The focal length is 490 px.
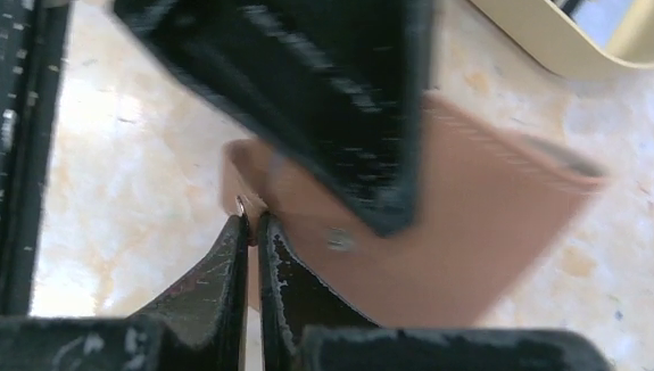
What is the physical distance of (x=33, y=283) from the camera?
0.213 m

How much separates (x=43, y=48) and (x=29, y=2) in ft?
0.072

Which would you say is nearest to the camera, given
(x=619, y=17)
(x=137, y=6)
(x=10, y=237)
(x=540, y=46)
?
(x=137, y=6)

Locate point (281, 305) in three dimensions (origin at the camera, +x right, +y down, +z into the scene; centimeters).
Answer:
(-0.8, 2.0, 8.4)

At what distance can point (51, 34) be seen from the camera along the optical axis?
21.4 centimetres

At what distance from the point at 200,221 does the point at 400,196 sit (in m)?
0.138

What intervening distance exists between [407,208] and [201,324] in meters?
0.063

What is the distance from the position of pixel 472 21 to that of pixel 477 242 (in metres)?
0.179

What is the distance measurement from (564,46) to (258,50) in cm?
19.3

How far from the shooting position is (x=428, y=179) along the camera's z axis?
121mm

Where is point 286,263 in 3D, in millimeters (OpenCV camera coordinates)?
(-9, 17, 107)

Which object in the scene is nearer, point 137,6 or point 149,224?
point 137,6

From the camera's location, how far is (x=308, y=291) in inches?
3.60

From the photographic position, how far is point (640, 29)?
11.30 inches

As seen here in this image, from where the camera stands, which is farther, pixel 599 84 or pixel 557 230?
pixel 599 84

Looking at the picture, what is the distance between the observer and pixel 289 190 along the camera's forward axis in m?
0.140

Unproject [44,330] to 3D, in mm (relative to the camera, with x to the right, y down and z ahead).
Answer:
(-19, 10, 32)

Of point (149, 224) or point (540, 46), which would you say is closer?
point (149, 224)

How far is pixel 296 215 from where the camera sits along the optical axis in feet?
0.459

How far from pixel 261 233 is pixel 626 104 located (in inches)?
9.93

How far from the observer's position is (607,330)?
0.290 meters

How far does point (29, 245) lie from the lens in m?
0.213

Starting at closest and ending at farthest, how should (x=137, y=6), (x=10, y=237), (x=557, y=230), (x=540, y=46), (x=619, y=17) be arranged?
1. (x=137, y=6)
2. (x=557, y=230)
3. (x=10, y=237)
4. (x=540, y=46)
5. (x=619, y=17)
